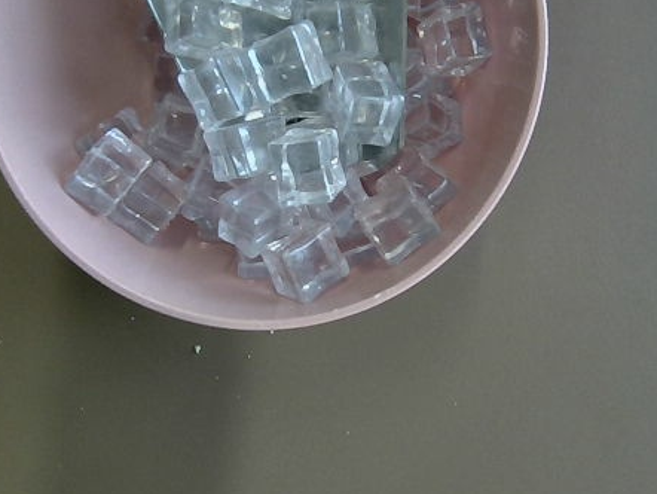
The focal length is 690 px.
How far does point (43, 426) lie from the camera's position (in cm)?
34.8

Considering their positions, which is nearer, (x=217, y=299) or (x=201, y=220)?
(x=217, y=299)

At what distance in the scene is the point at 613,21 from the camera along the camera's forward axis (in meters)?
0.33

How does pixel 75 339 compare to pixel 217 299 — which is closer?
pixel 217 299

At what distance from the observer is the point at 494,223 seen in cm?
33.5

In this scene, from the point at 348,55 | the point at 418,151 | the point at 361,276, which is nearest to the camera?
the point at 348,55

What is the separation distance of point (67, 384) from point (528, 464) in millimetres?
232

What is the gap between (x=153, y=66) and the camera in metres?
0.32

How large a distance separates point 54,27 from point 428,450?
0.26 m

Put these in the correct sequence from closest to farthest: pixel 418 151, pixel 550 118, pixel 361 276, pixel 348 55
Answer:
1. pixel 348 55
2. pixel 361 276
3. pixel 418 151
4. pixel 550 118

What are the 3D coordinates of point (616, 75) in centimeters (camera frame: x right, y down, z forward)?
(13.9, -8.3, 32.9)

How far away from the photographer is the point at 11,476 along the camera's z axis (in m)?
0.35

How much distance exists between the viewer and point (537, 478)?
343 mm

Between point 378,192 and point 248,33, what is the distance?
0.08 metres

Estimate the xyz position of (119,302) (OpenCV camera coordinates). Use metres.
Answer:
(-0.104, 0.028, 0.344)

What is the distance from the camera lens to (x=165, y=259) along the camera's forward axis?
0.928 ft

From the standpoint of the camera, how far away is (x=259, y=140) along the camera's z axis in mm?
252

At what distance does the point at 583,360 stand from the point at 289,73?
20.7 centimetres

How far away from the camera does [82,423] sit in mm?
348

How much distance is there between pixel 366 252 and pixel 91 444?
0.18m

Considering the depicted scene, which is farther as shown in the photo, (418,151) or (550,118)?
(550,118)

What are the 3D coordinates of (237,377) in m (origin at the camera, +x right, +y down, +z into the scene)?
(-0.045, 0.065, 0.344)

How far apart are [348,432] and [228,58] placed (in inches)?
7.59
